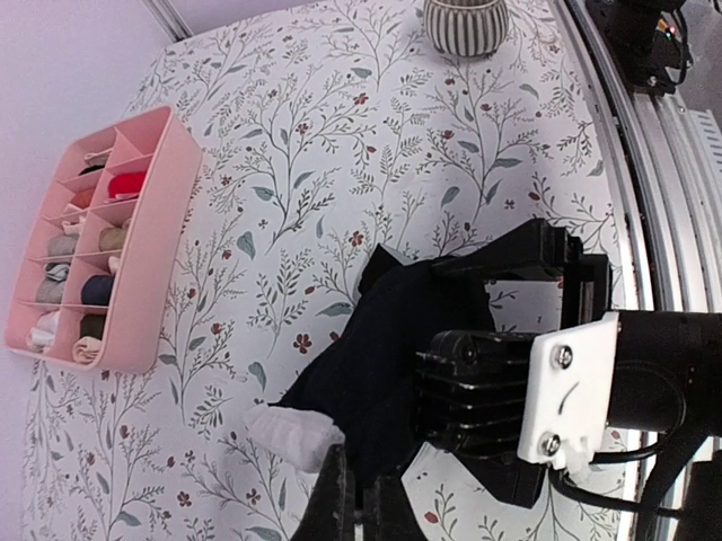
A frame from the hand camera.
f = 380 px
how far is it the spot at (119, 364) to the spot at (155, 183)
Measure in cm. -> 18.5 cm
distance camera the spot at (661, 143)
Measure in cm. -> 30.1 cm
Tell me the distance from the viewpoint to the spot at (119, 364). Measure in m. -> 0.306 m
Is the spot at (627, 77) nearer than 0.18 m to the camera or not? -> no
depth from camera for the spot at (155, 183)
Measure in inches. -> 13.9 in
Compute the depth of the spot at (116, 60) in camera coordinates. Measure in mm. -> 528 mm
